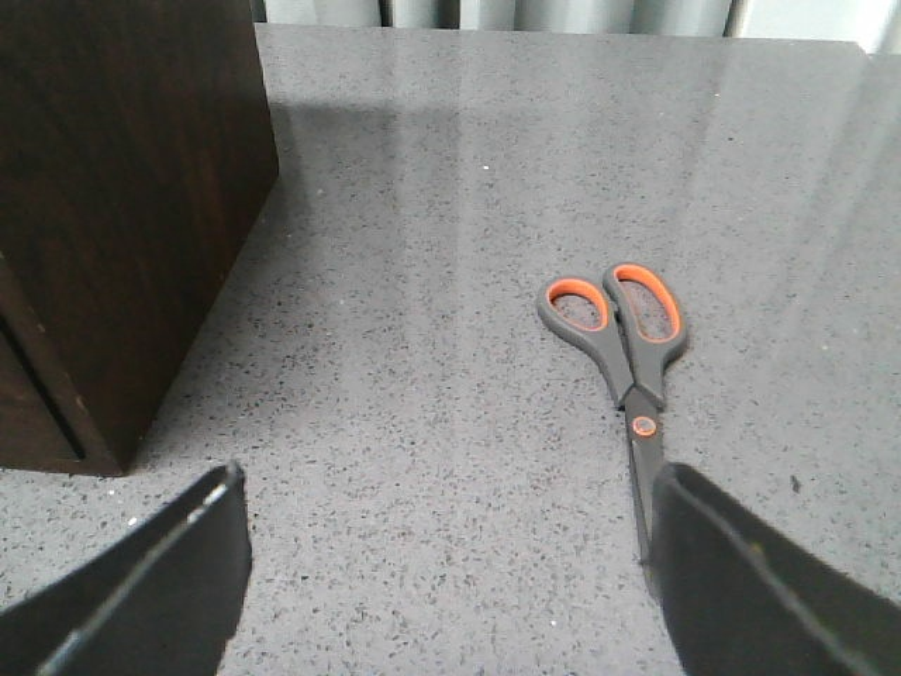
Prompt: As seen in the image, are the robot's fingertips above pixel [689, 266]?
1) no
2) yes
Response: 1

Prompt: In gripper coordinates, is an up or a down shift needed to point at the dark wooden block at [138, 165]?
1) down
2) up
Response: 2

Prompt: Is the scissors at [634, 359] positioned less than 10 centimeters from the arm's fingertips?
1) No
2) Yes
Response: 1

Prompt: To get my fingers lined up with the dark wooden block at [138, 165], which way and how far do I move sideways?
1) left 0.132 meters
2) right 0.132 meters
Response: 1

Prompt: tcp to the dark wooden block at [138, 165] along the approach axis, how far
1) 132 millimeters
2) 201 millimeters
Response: 2

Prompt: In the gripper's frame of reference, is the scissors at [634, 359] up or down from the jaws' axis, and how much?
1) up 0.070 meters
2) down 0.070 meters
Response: 2

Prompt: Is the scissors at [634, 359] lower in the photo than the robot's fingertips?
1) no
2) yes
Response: 1

